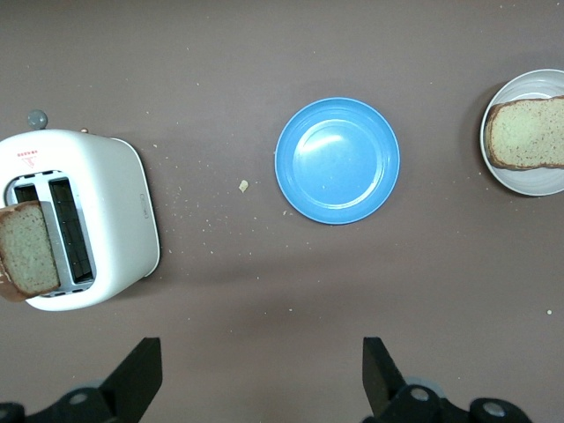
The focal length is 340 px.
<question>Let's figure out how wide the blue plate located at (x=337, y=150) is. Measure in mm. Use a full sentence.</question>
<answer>Measured across, the blue plate located at (x=337, y=150) comes to 199 millimetres.</answer>
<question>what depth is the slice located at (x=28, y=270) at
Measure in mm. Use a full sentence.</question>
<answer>The camera sees the slice located at (x=28, y=270) at a depth of 372 millimetres.</answer>
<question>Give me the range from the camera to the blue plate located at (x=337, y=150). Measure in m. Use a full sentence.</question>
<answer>The camera sees the blue plate located at (x=337, y=150) at a depth of 0.552 metres.</answer>
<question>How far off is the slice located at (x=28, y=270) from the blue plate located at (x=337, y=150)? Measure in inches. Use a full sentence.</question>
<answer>The distance from the blue plate located at (x=337, y=150) to the slice located at (x=28, y=270) is 17.4 inches.</answer>
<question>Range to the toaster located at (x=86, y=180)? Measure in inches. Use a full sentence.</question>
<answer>In camera coordinates, the toaster located at (x=86, y=180) has a depth of 15.9 inches.</answer>
